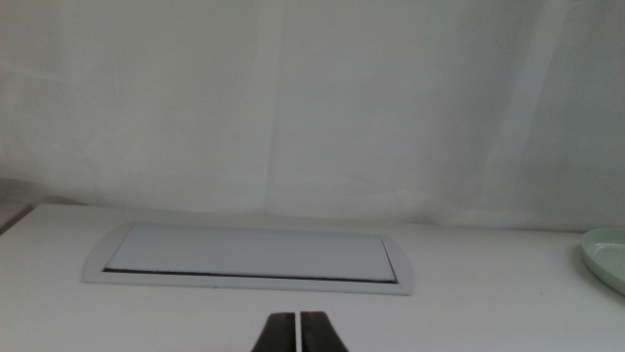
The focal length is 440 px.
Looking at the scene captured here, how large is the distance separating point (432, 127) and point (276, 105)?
0.633 feet

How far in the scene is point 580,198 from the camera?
608 mm

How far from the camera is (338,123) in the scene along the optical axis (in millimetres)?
535

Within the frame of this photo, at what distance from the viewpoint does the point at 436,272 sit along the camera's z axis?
0.49 m

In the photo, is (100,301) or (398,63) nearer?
(100,301)

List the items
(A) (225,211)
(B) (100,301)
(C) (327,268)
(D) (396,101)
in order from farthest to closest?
(A) (225,211) → (D) (396,101) → (C) (327,268) → (B) (100,301)

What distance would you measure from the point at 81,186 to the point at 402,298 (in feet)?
1.36

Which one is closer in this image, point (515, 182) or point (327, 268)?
point (327, 268)

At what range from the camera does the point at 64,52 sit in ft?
1.60

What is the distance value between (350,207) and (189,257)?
0.22 metres

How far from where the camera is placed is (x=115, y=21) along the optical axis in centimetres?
47.4

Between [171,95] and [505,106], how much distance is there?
398mm

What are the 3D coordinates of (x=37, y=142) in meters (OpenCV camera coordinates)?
(-0.329, -0.041, 0.533)

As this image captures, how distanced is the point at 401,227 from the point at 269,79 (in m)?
0.26

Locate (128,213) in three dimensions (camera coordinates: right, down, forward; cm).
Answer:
(-23.0, 4.6, 55.6)

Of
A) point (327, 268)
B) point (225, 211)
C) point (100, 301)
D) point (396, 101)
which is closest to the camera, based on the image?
point (100, 301)

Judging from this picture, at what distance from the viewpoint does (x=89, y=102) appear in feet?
1.68

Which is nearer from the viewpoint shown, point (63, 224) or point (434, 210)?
point (63, 224)

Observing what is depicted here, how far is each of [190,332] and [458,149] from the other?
1.256 ft

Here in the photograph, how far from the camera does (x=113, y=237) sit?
497mm

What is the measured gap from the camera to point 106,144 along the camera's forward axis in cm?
53.6

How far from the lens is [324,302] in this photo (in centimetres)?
42.1

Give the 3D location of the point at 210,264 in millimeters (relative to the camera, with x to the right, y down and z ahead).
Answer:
(-106, 91, 463)
